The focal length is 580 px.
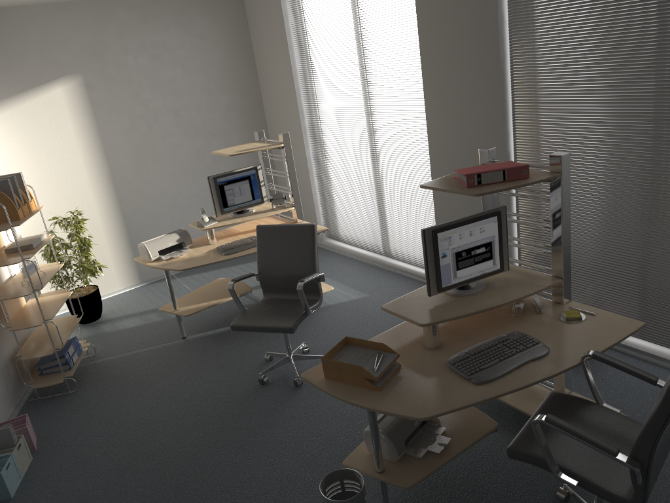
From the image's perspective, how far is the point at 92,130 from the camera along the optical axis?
19.6ft

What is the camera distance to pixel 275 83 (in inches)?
261

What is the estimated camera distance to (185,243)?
202 inches

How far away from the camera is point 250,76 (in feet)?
22.5

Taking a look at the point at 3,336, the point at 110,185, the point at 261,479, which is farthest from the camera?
the point at 110,185

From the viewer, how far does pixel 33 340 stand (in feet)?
15.3

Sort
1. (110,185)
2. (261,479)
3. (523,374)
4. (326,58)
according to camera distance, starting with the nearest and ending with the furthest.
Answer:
(523,374) → (261,479) → (326,58) → (110,185)

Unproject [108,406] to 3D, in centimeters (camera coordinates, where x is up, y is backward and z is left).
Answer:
(-114, -428, 167)

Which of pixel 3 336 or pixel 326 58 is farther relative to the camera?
pixel 326 58

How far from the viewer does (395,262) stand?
595 cm

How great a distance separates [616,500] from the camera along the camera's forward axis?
7.28 feet

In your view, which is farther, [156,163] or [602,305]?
[156,163]

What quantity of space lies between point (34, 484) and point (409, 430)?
2.37m

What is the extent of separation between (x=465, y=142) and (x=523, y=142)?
502mm

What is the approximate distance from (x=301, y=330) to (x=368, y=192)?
173 cm

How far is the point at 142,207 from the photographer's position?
6.42m

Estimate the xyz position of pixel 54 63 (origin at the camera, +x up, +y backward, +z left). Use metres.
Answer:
(1.83, -5.65, 2.73)

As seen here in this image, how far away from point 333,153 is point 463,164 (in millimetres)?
2121

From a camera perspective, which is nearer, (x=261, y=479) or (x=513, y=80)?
(x=261, y=479)

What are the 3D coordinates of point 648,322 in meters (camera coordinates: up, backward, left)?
(-0.47, -3.84, -2.07)

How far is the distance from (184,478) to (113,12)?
4675mm

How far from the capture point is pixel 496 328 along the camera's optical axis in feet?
10.0

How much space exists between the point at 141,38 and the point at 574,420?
18.1 ft
